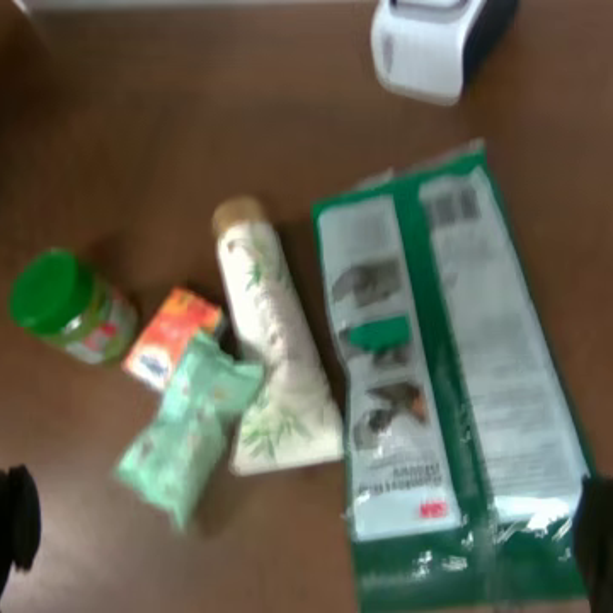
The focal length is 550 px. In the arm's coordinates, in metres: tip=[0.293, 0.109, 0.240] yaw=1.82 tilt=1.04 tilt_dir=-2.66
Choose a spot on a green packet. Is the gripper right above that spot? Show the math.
Green packet: at (469, 462)
Going straight down, the gripper lands at: (461, 609)
Gap right in the image ~ 0.017 m
Gap up in the image ~ 0.071 m
Image right, in the arm's axes = (cos(yaw), sin(yaw)) = (cos(1.82), sin(1.82)) = (-0.247, 0.969)
Image up, in the arm's axes = (-sin(yaw), cos(yaw)) = (-0.969, -0.247)
Move = gap right * image right + gap up * image up = 0.017 * (-0.247, 0.969) + 0.071 * (-0.969, -0.247) = (-0.073, -0.001) m
New position = tip + move = (0.293, 0.109) + (-0.073, -0.001) = (0.220, 0.108) m
Distance to move = sqrt((-0.073)**2 + (-0.001)**2) = 0.073 m
Lined up (within 0.02 m)? 0.073 >= 0.02, so no
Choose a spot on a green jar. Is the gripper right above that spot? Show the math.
Green jar: at (67, 307)
Going straight down, the gripper lands at: (461, 609)
Gap right in the image ~ -0.247 m
Gap up in the image ~ 0.196 m
Image right, in the arm's axes = (cos(yaw), sin(yaw)) = (cos(1.82), sin(1.82)) = (-0.247, 0.969)
Image up, in the arm's axes = (-sin(yaw), cos(yaw)) = (-0.969, -0.247)
Move = gap right * image right + gap up * image up = -0.247 * (-0.247, 0.969) + 0.196 * (-0.969, -0.247) = (-0.129, -0.288) m
New position = tip + move = (0.293, 0.109) + (-0.129, -0.288) = (0.164, -0.179) m
Distance to move = sqrt((-0.129)**2 + (-0.288)**2) = 0.316 m
Lined up (within 0.02 m)? 0.316 >= 0.02, so no
